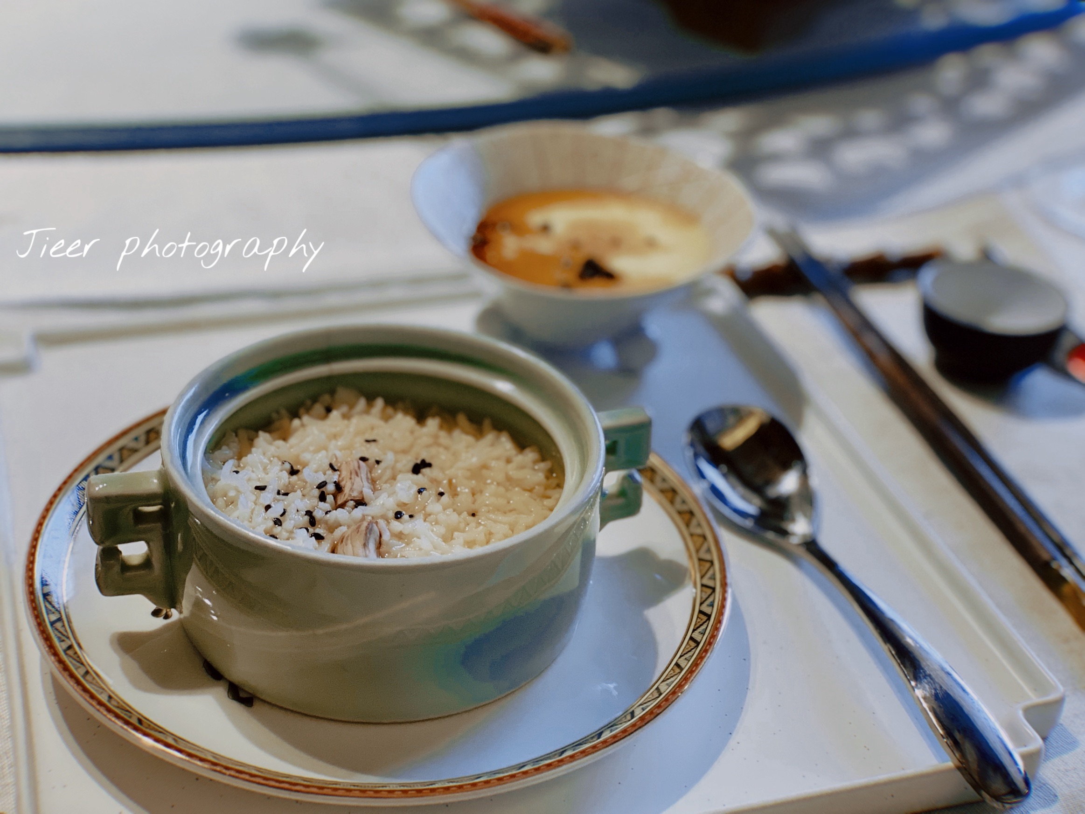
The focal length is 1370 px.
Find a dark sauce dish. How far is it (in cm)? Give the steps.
Position in the image: (989, 318)
Opposite edges: (923, 304), (1059, 331)
Span in the image = sqrt((1059 - 923)^2 + (331 - 304)^2) = 139 px
Real span ≈ 5.5 cm
Distance = focal length * real span / span in the image = 1370 * 5.5 / 139 = 54.2 cm
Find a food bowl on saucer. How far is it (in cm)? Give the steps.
Position in the image: (369, 595)
Opposite edges: (100, 556), (638, 504)
Span in the image = sqrt((638 - 100)^2 + (556 - 504)^2) = 541 px
Real span ≈ 12.8 cm
Distance = focal length * real span / span in the image = 1370 * 12.8 / 541 = 32.4 cm
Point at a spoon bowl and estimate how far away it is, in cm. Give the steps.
Position in the image: (754, 472)
Opposite edges: (705, 411), (810, 539)
Span in the image = sqrt((810 - 705)^2 + (539 - 411)^2) = 166 px
Real span ≈ 5.2 cm
Distance = focal length * real span / span in the image = 1370 * 5.2 / 166 = 42.9 cm
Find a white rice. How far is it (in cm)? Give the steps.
Position in the image: (380, 479)
Opposite edges: (204, 472), (559, 489)
Span in the image = sqrt((559 - 204)^2 + (489 - 472)^2) = 355 px
Real span ≈ 9.1 cm
Distance = focal length * real span / span in the image = 1370 * 9.1 / 355 = 35.1 cm
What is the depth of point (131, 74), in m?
0.670
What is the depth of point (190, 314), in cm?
48.9
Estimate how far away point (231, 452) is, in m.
0.353
